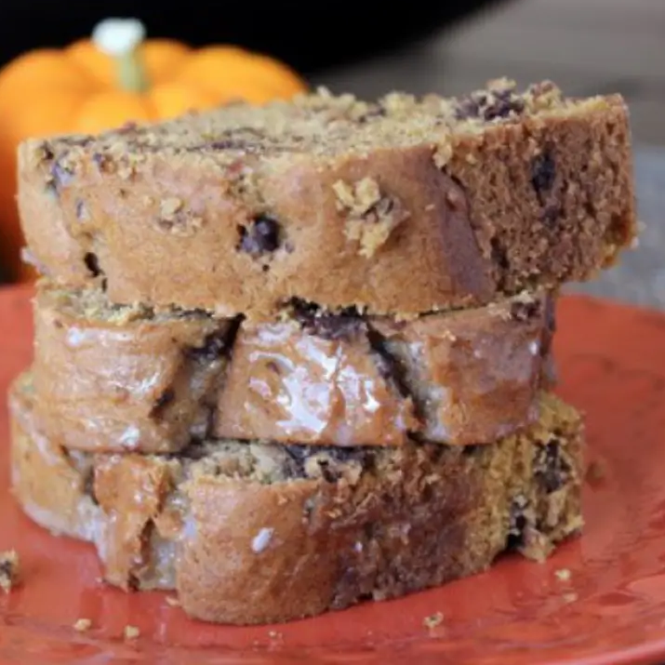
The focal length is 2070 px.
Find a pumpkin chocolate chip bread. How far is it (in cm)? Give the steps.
Position in the image: (335, 202)
Endpoints: (22, 220), (630, 184)
Span in the image = sqrt((630 - 22)^2 + (220 - 184)^2) = 609 px
True span: about 9.7 cm
Distance = focal length * true span / span in the image = 2070 * 9.7 / 609 = 33.0 cm
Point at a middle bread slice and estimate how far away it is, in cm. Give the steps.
Position in the image: (283, 374)
Endpoints: (15, 383), (551, 369)
Span in the image = sqrt((551 - 15)^2 + (383 - 369)^2) = 536 px
True span: about 8.6 cm
Distance = focal length * true span / span in the image = 2070 * 8.6 / 536 = 33.2 cm
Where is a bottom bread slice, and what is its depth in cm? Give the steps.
Position in the image: (306, 514)
Endpoints: (38, 524), (578, 506)
Span in the image = sqrt((578 - 38)^2 + (524 - 506)^2) = 540 px
True span: about 8.7 cm
Distance = focal length * true span / span in the image = 2070 * 8.7 / 540 = 33.4 cm
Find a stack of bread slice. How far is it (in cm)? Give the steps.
Position in the image: (312, 340)
Endpoints: (14, 470), (634, 202)
Span in the image = sqrt((634 - 14)^2 + (470 - 202)^2) = 675 px
True span: about 10.8 cm
Distance = focal length * true span / span in the image = 2070 * 10.8 / 675 = 33.1 cm
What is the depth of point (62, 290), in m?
0.355
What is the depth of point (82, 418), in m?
0.339
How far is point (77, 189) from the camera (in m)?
0.338
